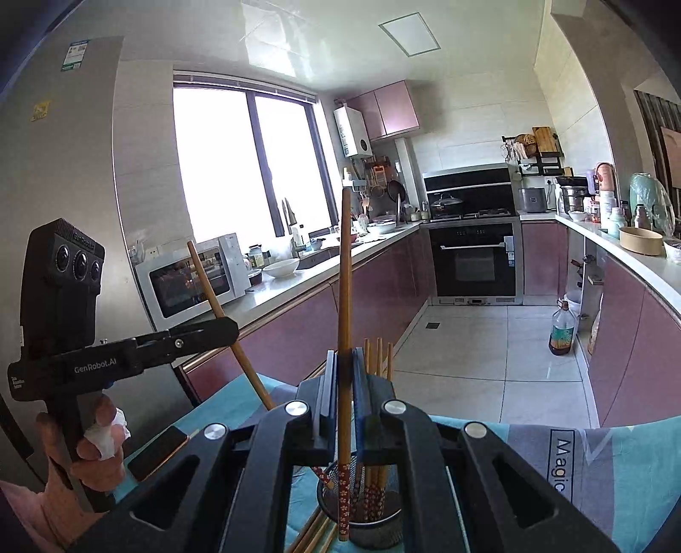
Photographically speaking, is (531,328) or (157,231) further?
(531,328)

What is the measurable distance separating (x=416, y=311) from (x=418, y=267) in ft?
1.22

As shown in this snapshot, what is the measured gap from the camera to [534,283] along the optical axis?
69.65 inches

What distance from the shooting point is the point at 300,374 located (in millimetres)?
984

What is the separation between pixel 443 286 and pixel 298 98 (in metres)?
2.16

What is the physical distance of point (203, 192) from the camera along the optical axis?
1.28 metres

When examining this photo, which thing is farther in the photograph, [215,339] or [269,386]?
[269,386]

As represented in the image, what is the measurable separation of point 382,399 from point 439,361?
1.66 meters

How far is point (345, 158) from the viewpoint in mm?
2242

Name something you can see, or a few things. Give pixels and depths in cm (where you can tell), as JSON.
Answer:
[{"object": "phone", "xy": [158, 451], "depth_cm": 33.1}, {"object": "mesh cup", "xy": [367, 528]}]

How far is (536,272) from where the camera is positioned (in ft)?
5.66

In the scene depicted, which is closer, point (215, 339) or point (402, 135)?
point (215, 339)

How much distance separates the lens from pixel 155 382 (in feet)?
1.51

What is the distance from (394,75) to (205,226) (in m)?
2.16

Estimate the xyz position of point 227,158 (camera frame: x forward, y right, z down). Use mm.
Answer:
(1403, -738, -876)

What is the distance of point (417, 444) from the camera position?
61mm

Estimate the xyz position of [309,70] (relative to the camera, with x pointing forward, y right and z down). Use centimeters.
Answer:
(154.0, -26.7, -183.4)

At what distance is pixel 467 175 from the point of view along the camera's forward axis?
210.3 cm
